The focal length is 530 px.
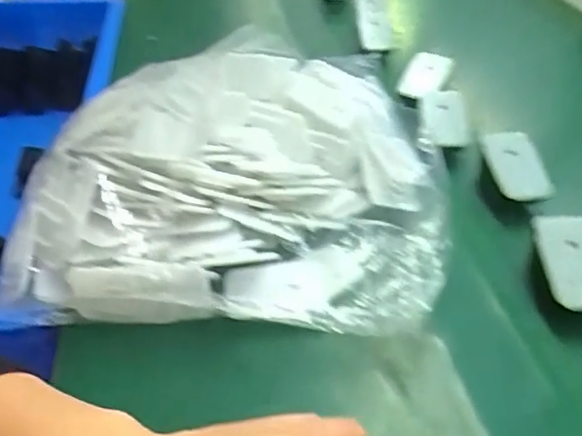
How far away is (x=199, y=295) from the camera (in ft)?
1.094

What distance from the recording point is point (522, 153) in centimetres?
43.0

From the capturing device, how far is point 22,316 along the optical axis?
347 millimetres

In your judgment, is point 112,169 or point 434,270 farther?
point 112,169

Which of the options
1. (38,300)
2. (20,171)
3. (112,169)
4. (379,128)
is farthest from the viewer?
(20,171)

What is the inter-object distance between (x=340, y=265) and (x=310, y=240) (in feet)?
0.101

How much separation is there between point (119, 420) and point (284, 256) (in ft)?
0.550

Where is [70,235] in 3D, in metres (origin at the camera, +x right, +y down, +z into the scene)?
(-0.151, 0.012, 0.364)

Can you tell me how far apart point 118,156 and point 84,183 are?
3.2cm

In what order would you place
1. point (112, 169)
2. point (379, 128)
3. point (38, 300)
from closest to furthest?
point (38, 300), point (112, 169), point (379, 128)

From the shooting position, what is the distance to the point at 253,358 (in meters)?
0.362

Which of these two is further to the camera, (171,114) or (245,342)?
(171,114)

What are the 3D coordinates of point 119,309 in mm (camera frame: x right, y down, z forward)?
(-113, 61, 350)

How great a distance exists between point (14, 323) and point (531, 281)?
0.348m

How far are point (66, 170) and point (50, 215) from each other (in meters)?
0.047

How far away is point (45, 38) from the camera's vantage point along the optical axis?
2.377 ft

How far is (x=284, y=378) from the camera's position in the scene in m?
0.356

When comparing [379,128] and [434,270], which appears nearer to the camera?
[434,270]

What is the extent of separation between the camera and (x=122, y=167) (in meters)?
0.391

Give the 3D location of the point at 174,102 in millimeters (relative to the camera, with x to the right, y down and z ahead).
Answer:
(-95, -94, 432)

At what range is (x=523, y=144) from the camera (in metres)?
0.433

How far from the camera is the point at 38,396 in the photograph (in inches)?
10.13

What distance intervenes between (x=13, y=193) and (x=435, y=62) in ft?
1.611
